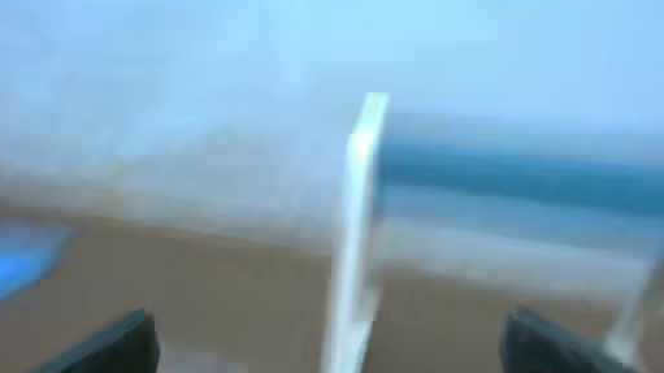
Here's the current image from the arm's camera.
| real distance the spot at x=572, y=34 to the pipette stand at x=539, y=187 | 13.4 in |
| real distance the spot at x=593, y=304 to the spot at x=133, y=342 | 26.2 in |
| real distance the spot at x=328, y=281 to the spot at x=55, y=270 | 15.8 in |
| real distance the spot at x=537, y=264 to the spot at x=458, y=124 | 10.1 in |
